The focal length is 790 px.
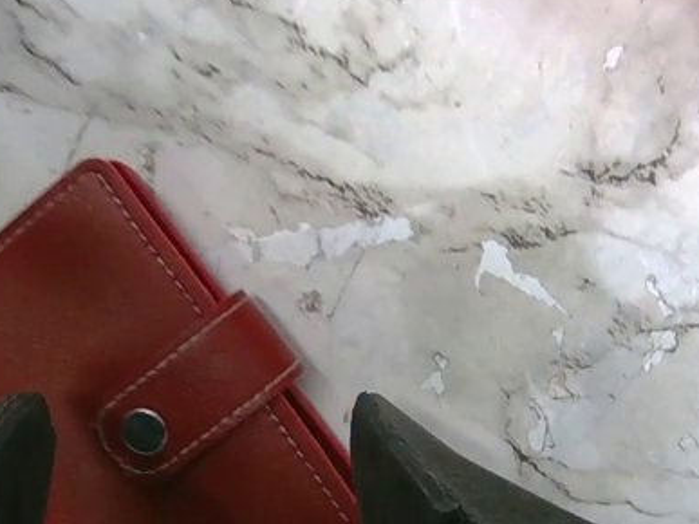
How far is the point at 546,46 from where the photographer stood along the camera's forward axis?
161 millimetres

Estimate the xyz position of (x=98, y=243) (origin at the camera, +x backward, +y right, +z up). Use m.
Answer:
(-0.153, -0.051, 0.004)

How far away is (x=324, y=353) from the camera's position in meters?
0.170

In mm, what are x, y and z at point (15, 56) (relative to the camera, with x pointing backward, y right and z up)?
(-175, -77, 48)

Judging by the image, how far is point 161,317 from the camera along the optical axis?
0.155 m

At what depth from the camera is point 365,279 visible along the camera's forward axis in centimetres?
16.8

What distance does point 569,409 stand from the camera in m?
0.165

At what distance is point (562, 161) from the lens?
162 millimetres

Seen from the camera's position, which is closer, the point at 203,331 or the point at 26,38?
the point at 203,331

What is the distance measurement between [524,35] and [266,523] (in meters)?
0.110

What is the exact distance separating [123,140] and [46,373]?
0.055m

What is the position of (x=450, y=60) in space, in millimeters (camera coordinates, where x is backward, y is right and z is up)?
(-163, 19, 40)

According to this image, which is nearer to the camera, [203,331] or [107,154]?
[203,331]

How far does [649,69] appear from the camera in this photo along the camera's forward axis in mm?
159

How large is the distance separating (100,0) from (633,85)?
112 millimetres

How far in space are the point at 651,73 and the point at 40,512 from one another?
0.139 m

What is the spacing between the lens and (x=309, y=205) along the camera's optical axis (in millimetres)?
169

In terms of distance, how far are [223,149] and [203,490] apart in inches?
2.88

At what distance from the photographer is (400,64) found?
0.164m

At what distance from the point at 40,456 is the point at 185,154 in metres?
0.073
